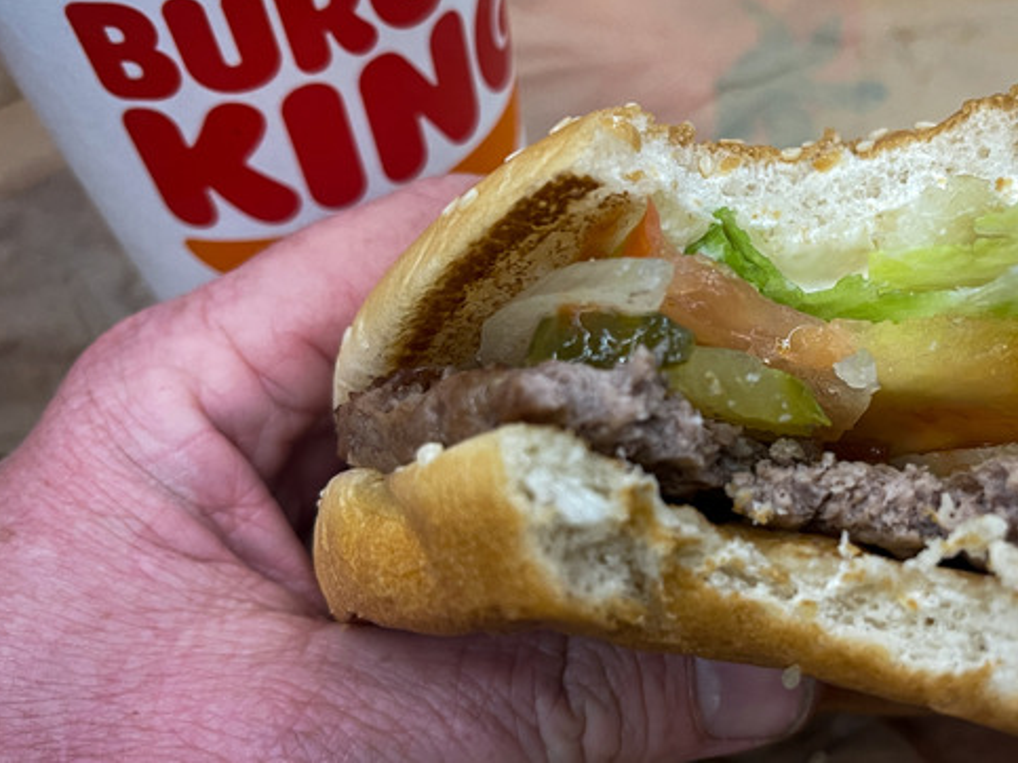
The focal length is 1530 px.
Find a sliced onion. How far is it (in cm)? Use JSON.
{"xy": [578, 294], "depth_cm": 15.0}
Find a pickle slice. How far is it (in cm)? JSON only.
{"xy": [608, 338], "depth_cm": 14.7}
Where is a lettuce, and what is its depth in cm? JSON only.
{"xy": [974, 270], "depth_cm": 15.8}
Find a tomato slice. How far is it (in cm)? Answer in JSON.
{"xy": [972, 382], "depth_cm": 14.9}
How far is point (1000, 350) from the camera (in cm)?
15.0
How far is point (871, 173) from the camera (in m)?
0.164
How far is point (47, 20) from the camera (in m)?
0.173
